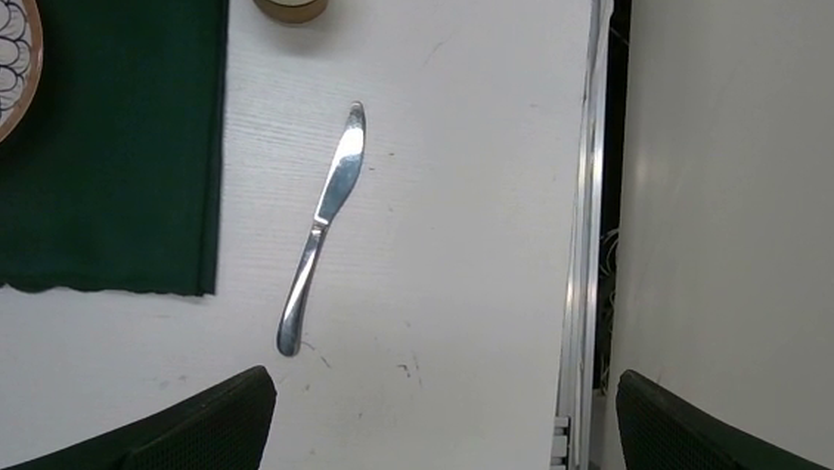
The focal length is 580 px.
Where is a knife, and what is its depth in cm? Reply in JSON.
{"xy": [347, 160], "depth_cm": 49.8}
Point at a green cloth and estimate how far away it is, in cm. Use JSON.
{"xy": [108, 173], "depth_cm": 45.0}
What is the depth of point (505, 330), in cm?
53.6
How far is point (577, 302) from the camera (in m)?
0.557
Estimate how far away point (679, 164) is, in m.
0.503
